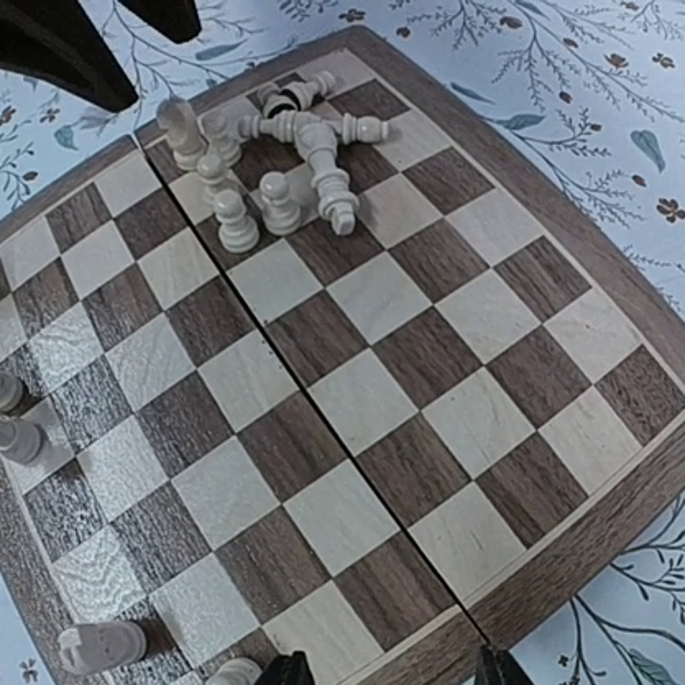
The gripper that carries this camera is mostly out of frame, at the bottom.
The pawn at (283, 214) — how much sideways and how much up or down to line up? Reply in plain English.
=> You'd go 40 mm left and 60 mm up.
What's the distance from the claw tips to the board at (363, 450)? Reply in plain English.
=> Looks like 104 mm.
